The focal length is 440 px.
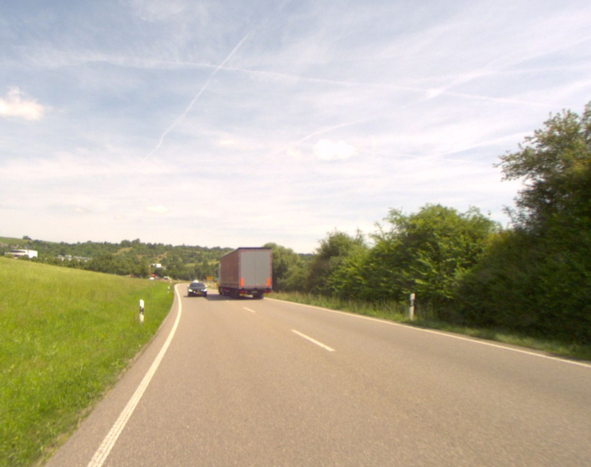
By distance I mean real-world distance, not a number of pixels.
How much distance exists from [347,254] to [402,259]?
963cm

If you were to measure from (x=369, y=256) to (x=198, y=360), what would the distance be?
18.5 metres

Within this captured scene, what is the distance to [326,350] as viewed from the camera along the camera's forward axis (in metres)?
10.2

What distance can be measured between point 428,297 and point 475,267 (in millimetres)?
2288

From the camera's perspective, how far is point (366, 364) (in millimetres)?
8703

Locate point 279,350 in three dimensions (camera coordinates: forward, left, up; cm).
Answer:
(1026, 46, -277)

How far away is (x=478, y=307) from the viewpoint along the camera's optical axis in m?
15.1

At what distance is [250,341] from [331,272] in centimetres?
2014

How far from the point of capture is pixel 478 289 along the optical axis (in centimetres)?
1536

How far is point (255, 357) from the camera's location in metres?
9.18

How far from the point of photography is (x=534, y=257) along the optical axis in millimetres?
13843

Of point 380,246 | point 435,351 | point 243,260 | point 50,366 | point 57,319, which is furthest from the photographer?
point 243,260

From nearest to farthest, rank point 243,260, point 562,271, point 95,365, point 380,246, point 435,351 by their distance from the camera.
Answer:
point 95,365, point 435,351, point 562,271, point 380,246, point 243,260

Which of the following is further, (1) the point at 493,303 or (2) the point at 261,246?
(2) the point at 261,246

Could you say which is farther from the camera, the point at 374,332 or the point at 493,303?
the point at 493,303

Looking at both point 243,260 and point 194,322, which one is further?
point 243,260

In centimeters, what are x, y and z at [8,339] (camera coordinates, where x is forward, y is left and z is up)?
(935, 699, -252)

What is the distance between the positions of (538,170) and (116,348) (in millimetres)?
13097

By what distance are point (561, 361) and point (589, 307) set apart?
2.51 m

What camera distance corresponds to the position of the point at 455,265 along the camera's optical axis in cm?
1807

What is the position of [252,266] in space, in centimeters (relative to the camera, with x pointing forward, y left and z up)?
(3181, 346, -246)

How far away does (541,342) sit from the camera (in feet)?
35.3

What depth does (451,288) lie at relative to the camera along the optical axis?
17.4 m
